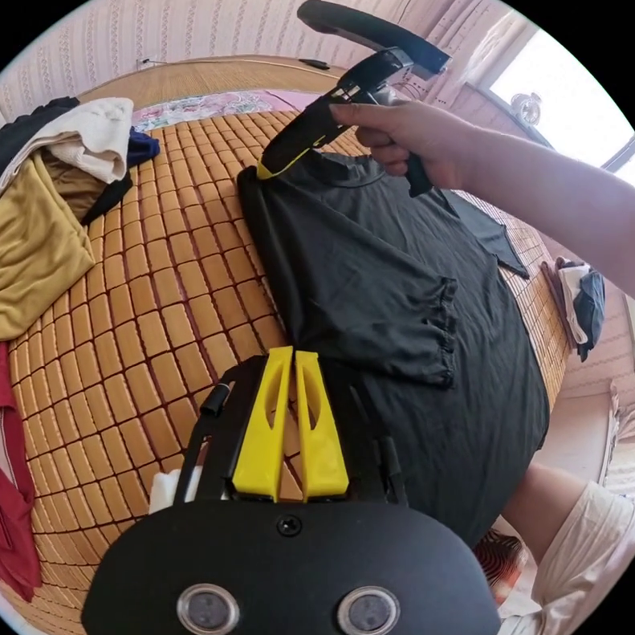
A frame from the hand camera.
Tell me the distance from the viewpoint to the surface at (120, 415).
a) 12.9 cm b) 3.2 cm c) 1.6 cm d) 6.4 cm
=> a
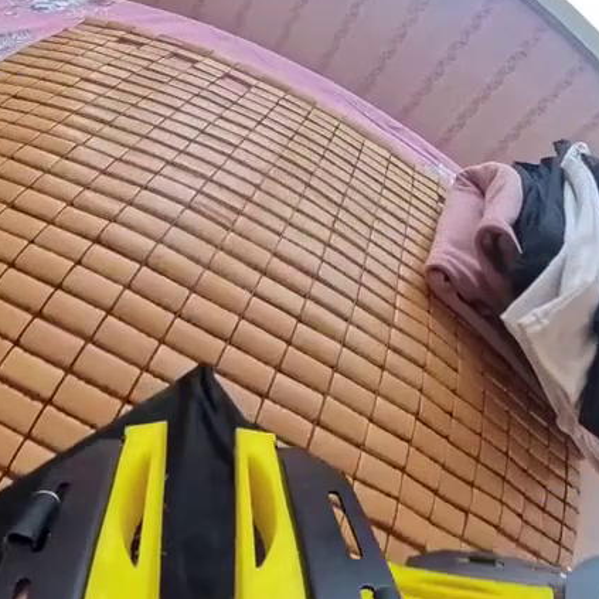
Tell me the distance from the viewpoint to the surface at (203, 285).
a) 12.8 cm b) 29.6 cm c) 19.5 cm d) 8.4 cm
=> b
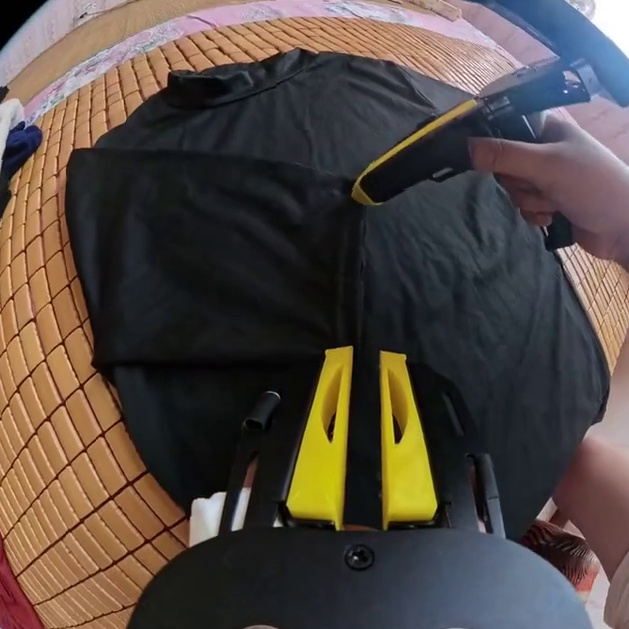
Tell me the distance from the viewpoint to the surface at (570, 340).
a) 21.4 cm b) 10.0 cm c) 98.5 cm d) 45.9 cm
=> a
